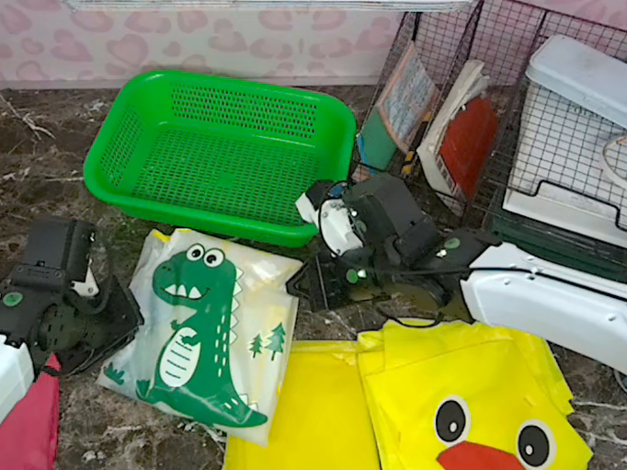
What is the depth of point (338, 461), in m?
0.814
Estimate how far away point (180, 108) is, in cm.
115.0
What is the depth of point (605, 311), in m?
0.519
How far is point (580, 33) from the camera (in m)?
0.983
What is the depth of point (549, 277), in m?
0.572
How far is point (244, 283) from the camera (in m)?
0.840
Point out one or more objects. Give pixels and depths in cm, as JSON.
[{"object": "colourful picture book", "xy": [407, 99], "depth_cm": 110.5}, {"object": "red white booklet", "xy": [456, 154], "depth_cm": 103.3}, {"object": "white plastic lidded box", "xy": [593, 131], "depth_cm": 88.7}]
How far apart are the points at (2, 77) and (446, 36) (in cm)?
79.7
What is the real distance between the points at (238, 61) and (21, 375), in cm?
78.4
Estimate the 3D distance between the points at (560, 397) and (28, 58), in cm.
99.5
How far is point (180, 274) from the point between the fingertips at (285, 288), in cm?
13.2
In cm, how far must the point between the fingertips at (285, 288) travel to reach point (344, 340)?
13.5
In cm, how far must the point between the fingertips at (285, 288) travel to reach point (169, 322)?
14.7
